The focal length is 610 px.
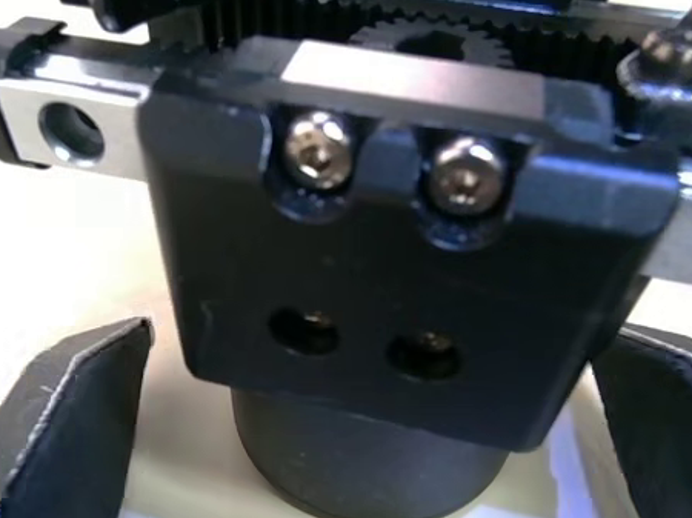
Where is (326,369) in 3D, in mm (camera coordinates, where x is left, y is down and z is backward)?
(2, 12, -64)

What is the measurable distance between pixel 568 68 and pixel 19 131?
2.35 inches

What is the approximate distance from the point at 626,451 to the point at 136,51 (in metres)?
0.083

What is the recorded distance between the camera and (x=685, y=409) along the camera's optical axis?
0.241ft

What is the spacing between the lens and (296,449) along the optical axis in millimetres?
83

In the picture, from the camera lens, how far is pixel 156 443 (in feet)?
0.311

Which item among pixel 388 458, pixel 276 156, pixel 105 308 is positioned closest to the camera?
pixel 276 156

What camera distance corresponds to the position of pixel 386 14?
69mm

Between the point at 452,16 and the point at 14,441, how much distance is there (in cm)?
6.5

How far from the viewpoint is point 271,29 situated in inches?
2.79

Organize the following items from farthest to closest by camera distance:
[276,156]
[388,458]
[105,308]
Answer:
1. [105,308]
2. [388,458]
3. [276,156]

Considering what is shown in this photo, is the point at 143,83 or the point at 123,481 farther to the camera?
the point at 123,481

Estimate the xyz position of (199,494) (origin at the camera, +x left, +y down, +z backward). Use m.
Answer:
(0.022, 0.036, -0.089)

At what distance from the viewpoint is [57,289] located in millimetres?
117

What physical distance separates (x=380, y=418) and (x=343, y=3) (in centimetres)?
4.7

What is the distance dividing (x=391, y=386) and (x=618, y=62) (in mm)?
42

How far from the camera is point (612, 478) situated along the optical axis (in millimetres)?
96

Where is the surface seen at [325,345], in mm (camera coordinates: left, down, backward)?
(2, 9, -63)

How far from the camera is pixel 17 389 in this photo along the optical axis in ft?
0.222

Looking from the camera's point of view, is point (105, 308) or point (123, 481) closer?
point (123, 481)

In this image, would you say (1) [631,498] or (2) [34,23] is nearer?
(2) [34,23]

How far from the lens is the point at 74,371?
0.069 meters

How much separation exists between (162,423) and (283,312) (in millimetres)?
48
